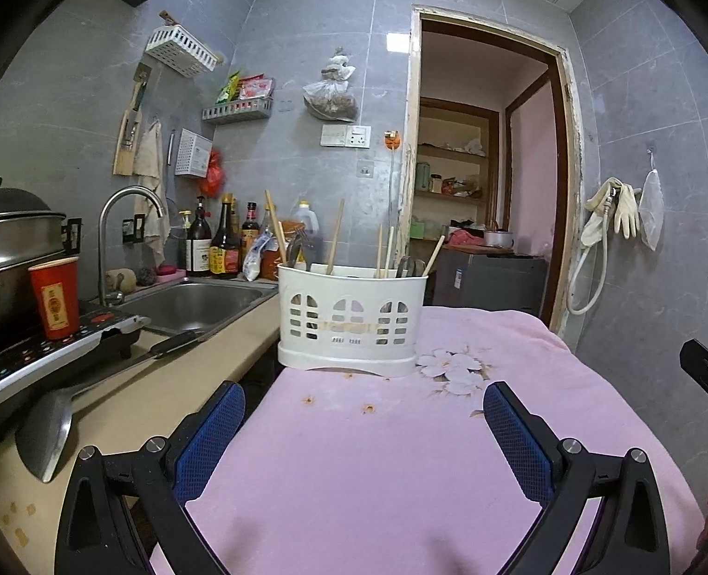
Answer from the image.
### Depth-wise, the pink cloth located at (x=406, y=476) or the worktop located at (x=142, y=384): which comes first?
The pink cloth is closest.

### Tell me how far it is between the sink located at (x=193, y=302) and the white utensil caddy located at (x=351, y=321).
Around 62.2 centimetres.

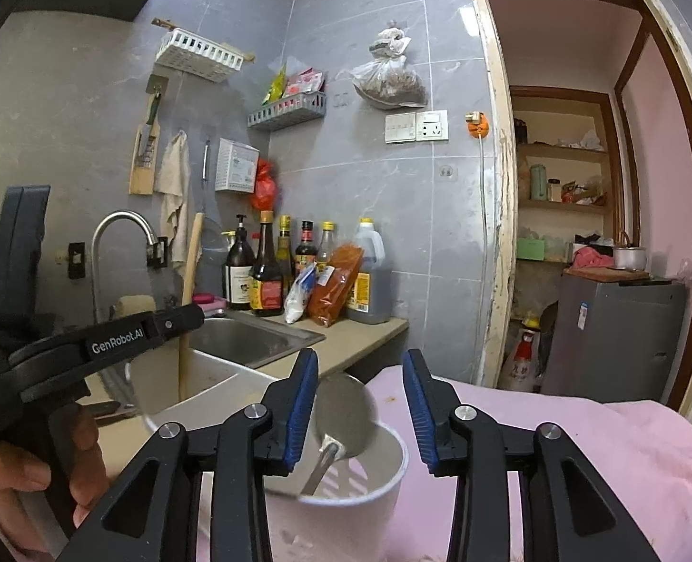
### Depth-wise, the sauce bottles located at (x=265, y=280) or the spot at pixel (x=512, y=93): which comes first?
The sauce bottles located at (x=265, y=280) is closest.

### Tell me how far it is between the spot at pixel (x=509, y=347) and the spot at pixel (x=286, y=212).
Around 144.9 centimetres.

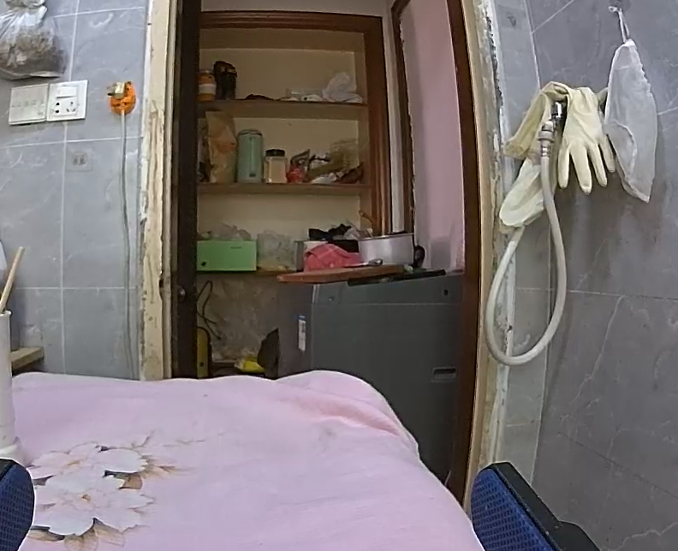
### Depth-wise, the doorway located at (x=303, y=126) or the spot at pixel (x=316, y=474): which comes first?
The spot at pixel (x=316, y=474) is closest.

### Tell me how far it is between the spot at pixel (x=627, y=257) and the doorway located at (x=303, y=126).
Around 176.8 centimetres.

